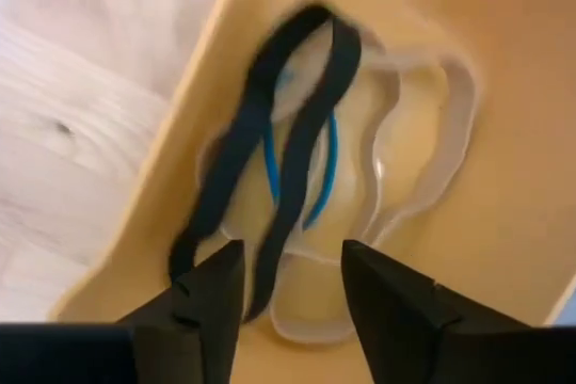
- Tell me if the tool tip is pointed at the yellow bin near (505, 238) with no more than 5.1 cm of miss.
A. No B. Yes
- A
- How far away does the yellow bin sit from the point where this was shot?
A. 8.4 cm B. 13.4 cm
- B
